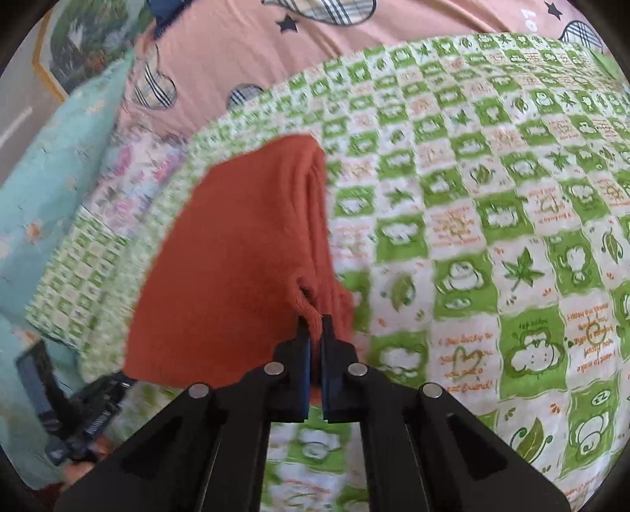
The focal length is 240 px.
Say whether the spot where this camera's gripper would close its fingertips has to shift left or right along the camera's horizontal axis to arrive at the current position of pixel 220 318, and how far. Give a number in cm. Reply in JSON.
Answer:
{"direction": "left", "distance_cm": 6.6}

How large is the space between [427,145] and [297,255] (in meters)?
0.183

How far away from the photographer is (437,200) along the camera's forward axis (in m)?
0.171

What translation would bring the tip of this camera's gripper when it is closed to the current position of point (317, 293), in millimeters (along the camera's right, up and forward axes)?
(2, 18, 2)

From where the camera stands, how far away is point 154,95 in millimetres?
439

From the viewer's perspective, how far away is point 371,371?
2.99 inches

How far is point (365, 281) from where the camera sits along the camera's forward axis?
0.166 meters

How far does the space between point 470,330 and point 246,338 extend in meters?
0.132

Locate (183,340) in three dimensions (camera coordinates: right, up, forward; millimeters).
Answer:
(-102, -63, 164)

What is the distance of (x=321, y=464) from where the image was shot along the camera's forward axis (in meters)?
0.104

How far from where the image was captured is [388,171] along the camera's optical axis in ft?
0.720

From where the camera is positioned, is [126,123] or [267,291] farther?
[126,123]

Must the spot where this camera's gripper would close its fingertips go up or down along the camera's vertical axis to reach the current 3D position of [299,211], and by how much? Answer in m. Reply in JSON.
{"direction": "up", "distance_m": 0.070}

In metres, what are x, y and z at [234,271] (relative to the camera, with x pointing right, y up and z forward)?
(-0.057, -0.009, 0.172)

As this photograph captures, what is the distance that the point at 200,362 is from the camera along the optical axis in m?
0.151

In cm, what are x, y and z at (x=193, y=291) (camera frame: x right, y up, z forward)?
(-9.9, -2.6, 18.4)

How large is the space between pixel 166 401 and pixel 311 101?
1.592 feet

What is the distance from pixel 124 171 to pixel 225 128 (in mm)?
354

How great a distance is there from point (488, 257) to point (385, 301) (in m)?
0.073

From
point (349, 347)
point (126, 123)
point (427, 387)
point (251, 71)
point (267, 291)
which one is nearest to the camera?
point (427, 387)

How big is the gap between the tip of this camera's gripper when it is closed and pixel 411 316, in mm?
58

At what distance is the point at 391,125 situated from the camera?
0.249 meters

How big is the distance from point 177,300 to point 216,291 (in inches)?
2.01

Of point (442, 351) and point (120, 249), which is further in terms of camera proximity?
point (120, 249)

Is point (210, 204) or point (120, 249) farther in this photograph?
point (120, 249)

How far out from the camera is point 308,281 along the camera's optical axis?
125 millimetres

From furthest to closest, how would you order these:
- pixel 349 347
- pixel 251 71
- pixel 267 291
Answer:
pixel 251 71 → pixel 267 291 → pixel 349 347
